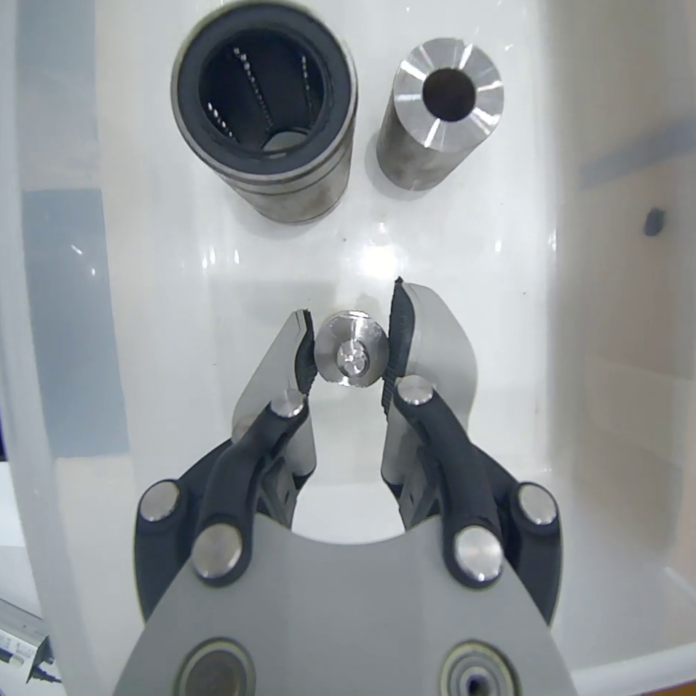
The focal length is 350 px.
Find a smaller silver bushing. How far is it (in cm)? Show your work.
Pixel: (448, 95)
Edges: (389, 102), (493, 130)
Size in pixels = √((493 − 389)² + (130 − 102)²) = 108 px
True size ≈ 3.6 cm
Distance from the camera = focal length × true size / size in pixels = 350 × 3.6 / 108 = 11.7 cm
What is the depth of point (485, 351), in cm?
17.6
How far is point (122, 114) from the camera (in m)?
0.154
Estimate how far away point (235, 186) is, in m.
0.104
